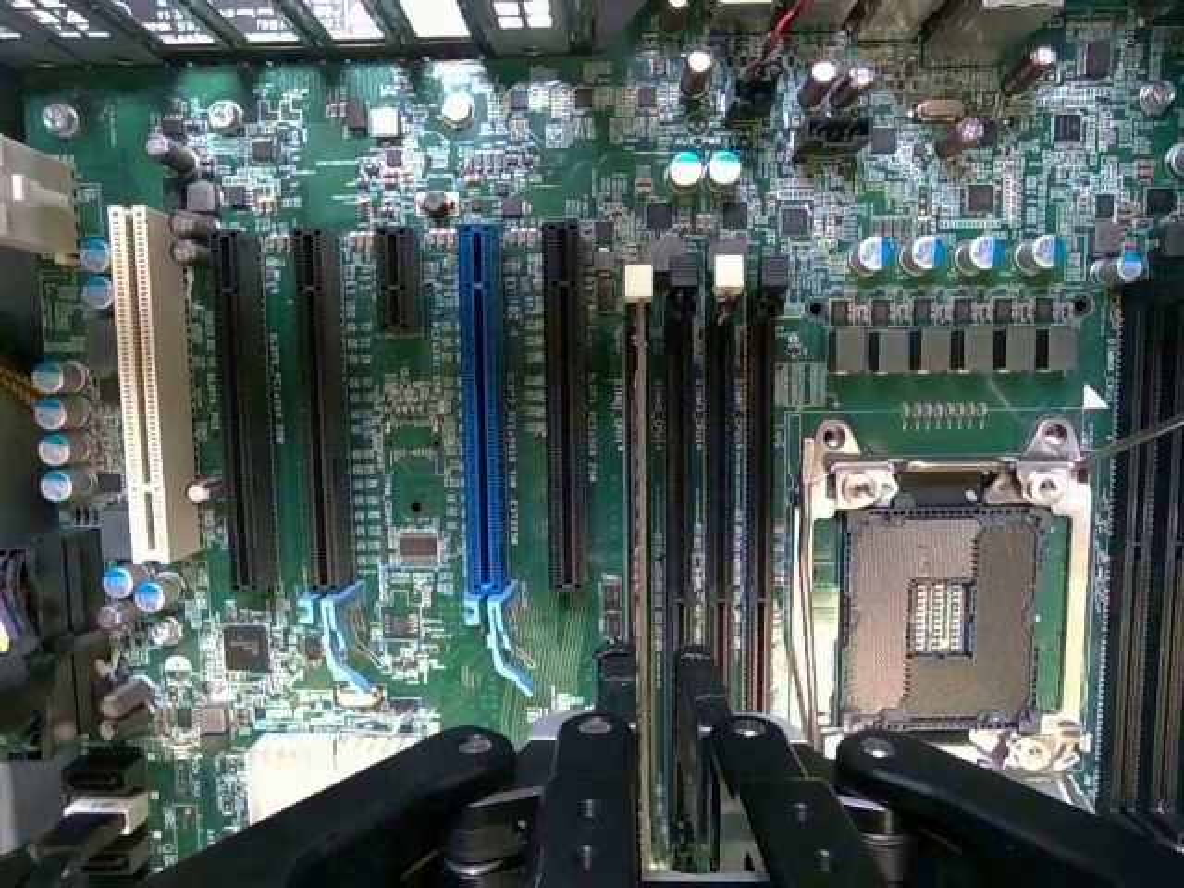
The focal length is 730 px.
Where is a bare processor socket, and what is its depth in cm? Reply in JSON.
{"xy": [953, 594], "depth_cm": 18.5}
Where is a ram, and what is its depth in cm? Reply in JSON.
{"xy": [642, 481], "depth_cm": 18.4}
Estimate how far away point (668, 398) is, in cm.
18.2
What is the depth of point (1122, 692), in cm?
18.4
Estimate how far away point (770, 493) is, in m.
0.18
